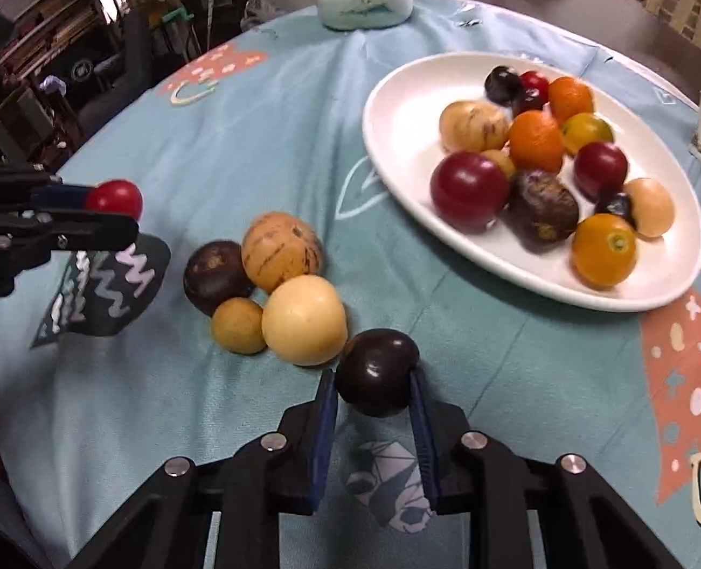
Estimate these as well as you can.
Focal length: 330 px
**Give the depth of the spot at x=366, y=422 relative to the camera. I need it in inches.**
5.3 in

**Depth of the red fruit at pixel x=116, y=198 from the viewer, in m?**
0.121 m

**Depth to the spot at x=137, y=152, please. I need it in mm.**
264 mm

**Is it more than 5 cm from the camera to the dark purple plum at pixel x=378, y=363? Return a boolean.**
True

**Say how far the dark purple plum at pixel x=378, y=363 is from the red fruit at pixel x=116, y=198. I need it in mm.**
137 mm

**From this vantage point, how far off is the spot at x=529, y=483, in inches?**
2.4 in

